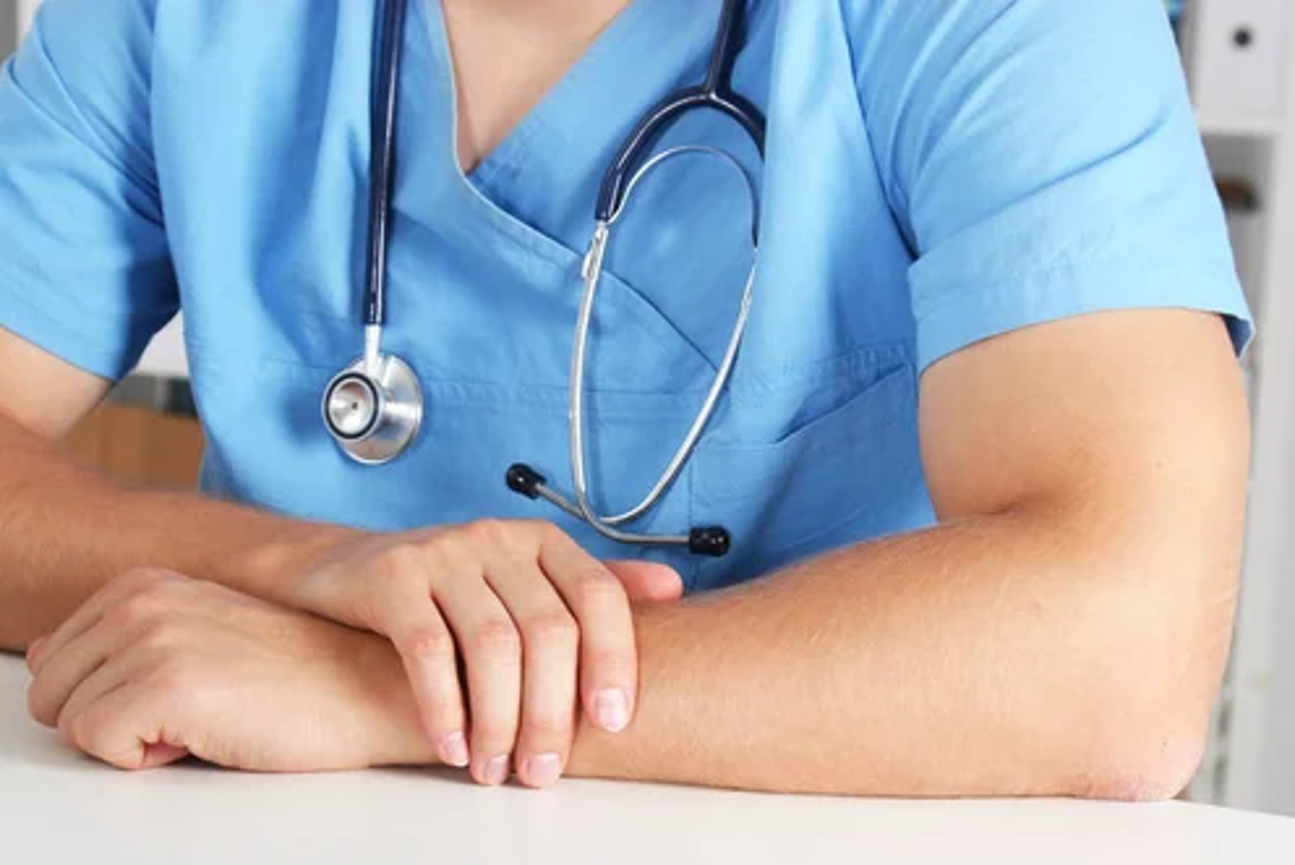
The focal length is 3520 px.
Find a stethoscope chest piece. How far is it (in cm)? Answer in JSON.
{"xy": [374, 408], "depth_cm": 150.0}
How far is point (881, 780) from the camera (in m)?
1.245
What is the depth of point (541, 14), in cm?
151.0
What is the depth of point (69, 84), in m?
1.582
